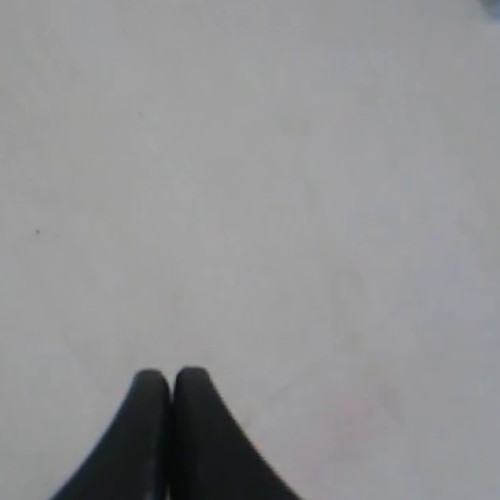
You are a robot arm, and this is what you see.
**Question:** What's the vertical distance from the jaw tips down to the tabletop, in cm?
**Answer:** About 13.2 cm

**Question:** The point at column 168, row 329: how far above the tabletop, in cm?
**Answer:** About 0.0 cm

